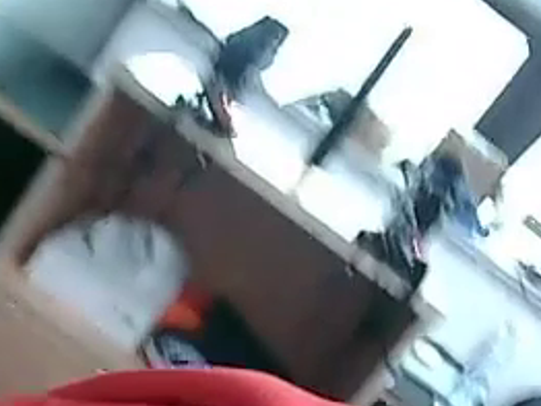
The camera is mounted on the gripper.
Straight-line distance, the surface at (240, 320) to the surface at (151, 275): 18 centimetres.
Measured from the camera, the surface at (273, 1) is 229 centimetres away.
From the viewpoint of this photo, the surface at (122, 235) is 157 centimetres away.
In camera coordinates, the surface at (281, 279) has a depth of 163 centimetres.
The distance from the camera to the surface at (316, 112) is 213 centimetres.
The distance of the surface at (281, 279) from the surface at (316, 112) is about 61 centimetres.
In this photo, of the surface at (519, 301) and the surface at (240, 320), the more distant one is the surface at (519, 301).
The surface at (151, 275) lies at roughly 157 centimetres from the camera.
